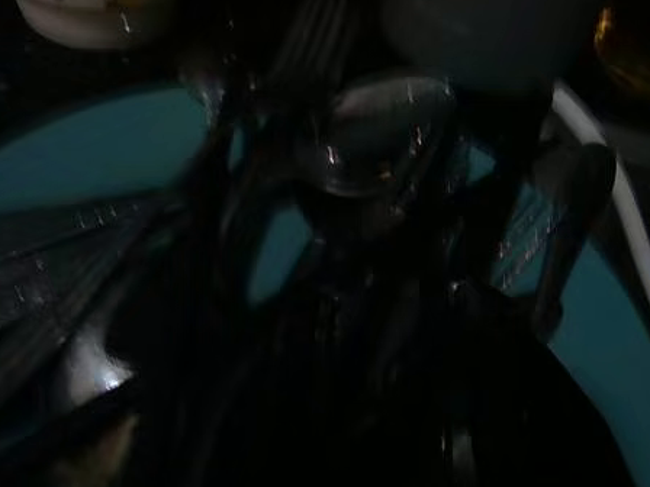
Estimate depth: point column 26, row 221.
17.3 cm
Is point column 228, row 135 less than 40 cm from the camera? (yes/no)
yes
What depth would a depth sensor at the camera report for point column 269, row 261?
16.5 cm
